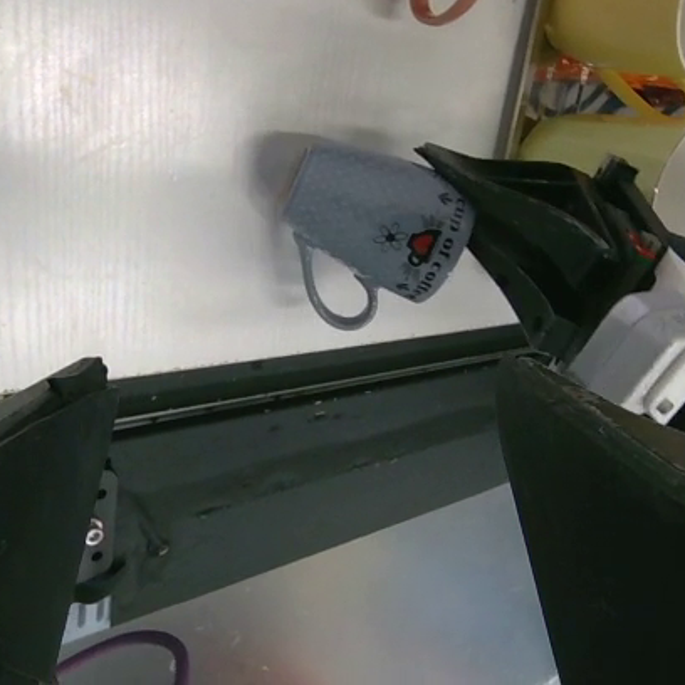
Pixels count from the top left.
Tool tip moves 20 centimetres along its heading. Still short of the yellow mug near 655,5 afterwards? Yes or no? yes
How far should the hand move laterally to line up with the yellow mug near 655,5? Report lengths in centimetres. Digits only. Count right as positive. 19.7
